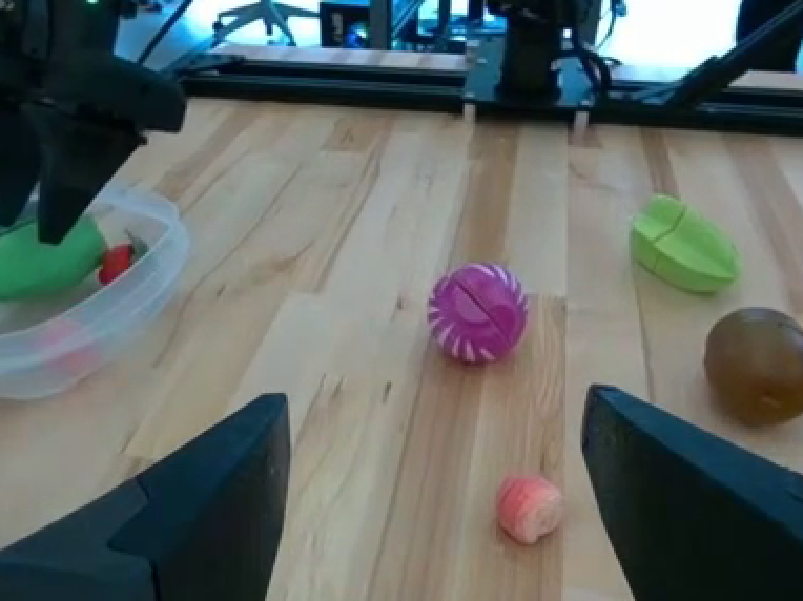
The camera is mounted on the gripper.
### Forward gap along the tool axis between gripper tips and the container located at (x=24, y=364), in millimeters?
About 208 millimeters.

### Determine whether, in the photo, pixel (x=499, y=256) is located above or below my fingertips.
Above.

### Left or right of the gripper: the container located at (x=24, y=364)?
Left.

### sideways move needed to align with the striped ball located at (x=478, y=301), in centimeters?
5 centimeters to the right.

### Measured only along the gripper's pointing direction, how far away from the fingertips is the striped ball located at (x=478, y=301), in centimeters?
About 25 centimeters.

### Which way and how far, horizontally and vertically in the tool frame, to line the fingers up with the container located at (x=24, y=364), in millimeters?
182 millimeters to the left, 89 millimeters down.

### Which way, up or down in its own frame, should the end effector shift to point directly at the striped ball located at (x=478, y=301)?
Down.

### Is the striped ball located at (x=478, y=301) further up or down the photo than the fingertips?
Up.

